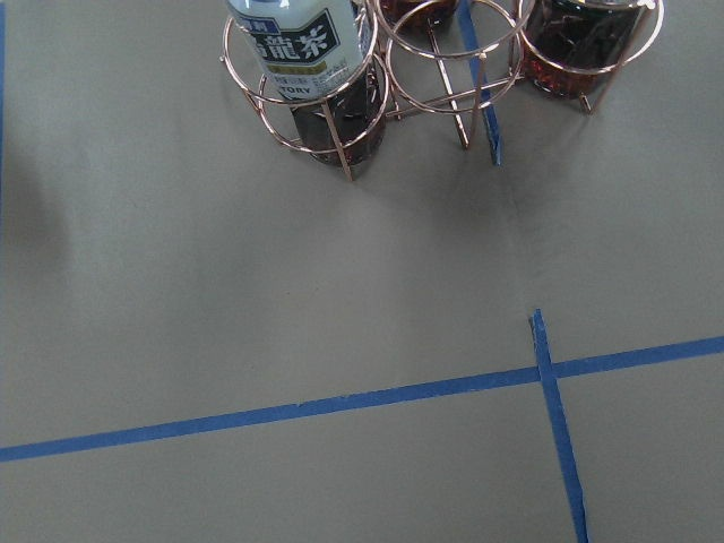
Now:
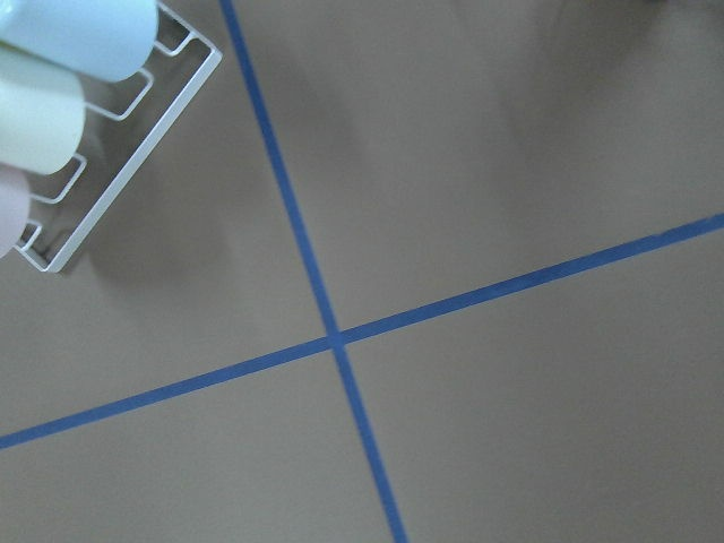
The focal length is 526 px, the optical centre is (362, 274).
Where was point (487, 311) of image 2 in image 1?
[132, 453]
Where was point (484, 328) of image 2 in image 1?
[126, 470]
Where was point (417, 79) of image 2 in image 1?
[128, 220]
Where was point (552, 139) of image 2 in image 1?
[226, 296]
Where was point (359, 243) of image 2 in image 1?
[40, 364]
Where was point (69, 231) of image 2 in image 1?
out of view
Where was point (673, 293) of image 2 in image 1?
[298, 467]
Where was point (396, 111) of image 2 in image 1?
[103, 245]
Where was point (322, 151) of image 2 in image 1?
[33, 270]
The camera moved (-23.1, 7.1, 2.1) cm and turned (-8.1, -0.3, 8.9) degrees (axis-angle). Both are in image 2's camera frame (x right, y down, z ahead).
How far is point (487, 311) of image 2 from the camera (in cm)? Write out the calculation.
Same point in image 1: (132, 453)
Lens distortion: small
With the camera's turn undone = (132, 453) rotated by (8.1, 0.3, -8.9) degrees = (168, 405)
Shift in x = 168 - 487 = -319 px
Pixels from centre = 168 - 362 = -194 px
Depth = (focal length * move right - pixels from centre * move ahead) / shift = (526 * (-23.1) - (-194) * 2.1) / (-319) = (-12150.6 - (-407.4)) / (-319) = -11743.2 / (-319) = 36.8 cm
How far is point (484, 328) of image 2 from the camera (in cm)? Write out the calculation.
Same point in image 1: (126, 470)
Lens distortion: small
With the camera's turn undone = (126, 470) rotated by (8.1, 0.3, -8.9) degrees = (166, 421)
Shift in x = 166 - 484 = -318 px
Pixels from centre = 166 - 362 = -196 px
Depth = (focal length * move right - pixels from centre * move ahead) / shift = (526 * (-23.1) - (-196) * 2.1) / (-318) = (-12150.6 - (-411.6)) / (-318) = -11739 / (-318) = 36.9 cm
